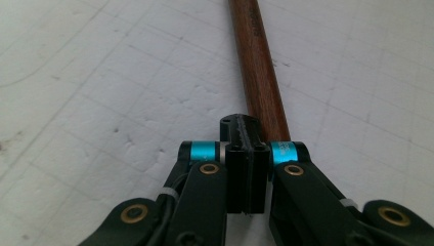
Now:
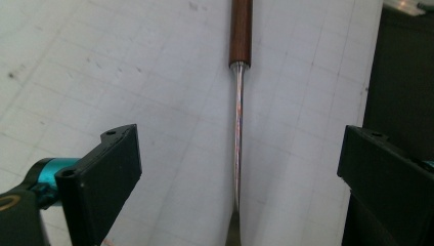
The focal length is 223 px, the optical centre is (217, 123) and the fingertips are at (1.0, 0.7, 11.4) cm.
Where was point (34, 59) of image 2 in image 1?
[38, 124]
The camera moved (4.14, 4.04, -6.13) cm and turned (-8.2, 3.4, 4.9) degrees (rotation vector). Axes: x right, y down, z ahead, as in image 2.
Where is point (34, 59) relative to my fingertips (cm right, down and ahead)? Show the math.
In image 1: (38, 124)
Lens distortion: small
Without the rotation = (38, 124) rotated by (8.2, -3.4, -4.9) degrees = (14, 108)
Parallax in y = 108 - 59 = 49 px
Pixels from centre = 108 - 123 = -15 px
Depth = (focal length * move down - pixels from centre * move ahead) / parallax = (223 * 4.04 - (-15) * (-6.13)) / 49 = (900.92 - 91.95) / 49 = 808.97 / 49 = 16.5 cm
Right of the camera ~ -13.7 cm
Down from the camera ~ -4.7 cm
From the fingertips = (right, down, depth) - fingertips = (-13.7, -4.7, 16.5) - (1.0, 0.7, 11.4) = (-14.7, -5.4, 5.1) cm
Between the fingers? no
